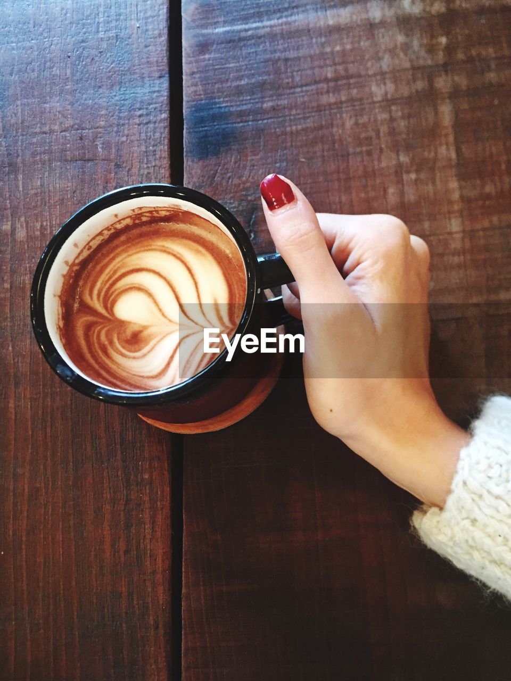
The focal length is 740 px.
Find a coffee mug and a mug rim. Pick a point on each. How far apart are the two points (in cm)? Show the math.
Coffee mug: at (221, 374), depth ≈ 26.1 cm
Mug rim: at (67, 233), depth ≈ 28.0 cm
Gap in the image plane ≈ 7.9 cm
Depth gap = 28.0 - 26.1 = 1.9 cm
Distance = √(gap in the image plane² + depth gap²) = √(7.9² + 1.9²) = 8.1 cm
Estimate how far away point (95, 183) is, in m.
0.35
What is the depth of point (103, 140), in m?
0.35
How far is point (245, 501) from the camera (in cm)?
32.2
